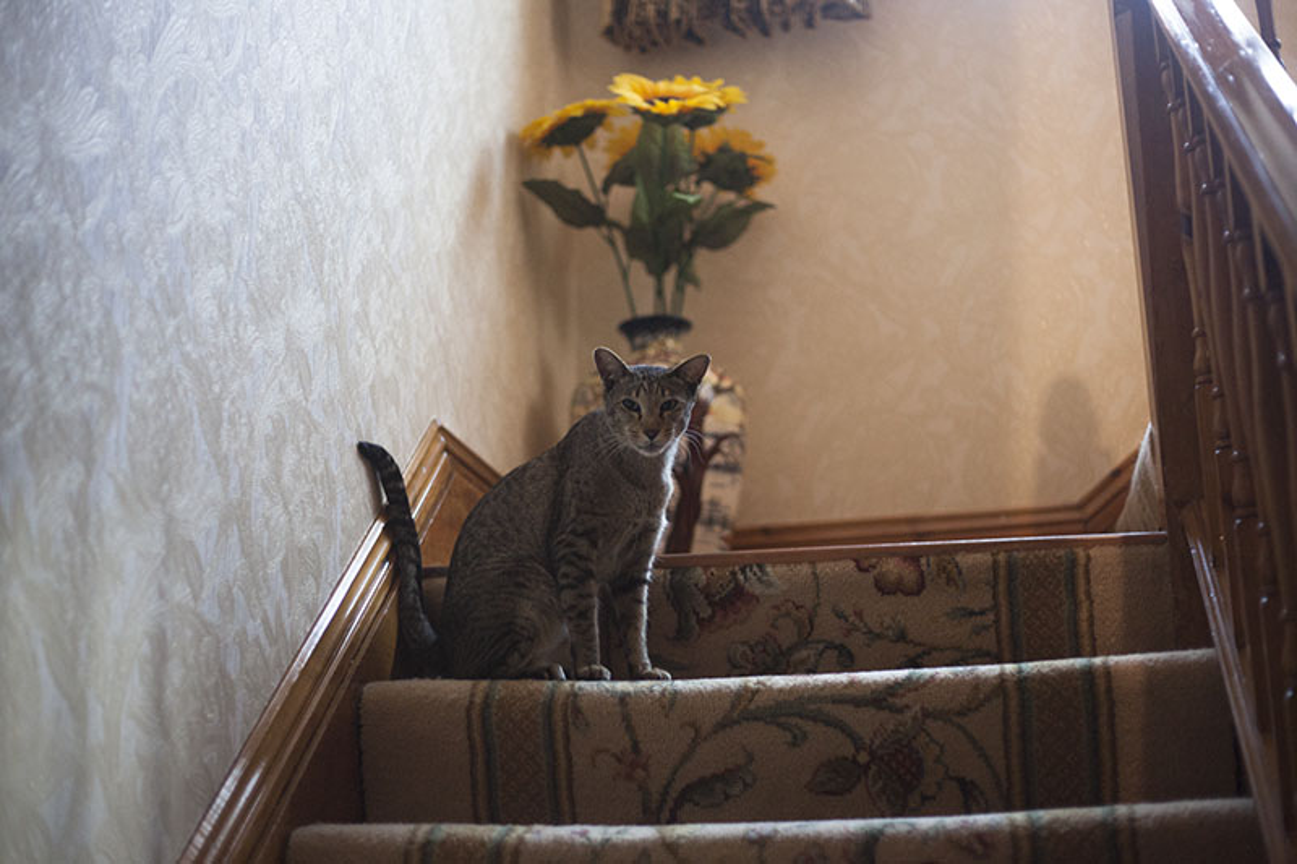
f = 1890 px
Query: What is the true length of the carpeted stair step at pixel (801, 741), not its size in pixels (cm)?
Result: I'd say 76 cm.
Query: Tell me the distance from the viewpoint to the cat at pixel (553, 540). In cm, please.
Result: 199 cm.
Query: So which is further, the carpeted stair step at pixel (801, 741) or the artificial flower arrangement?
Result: The artificial flower arrangement is more distant.
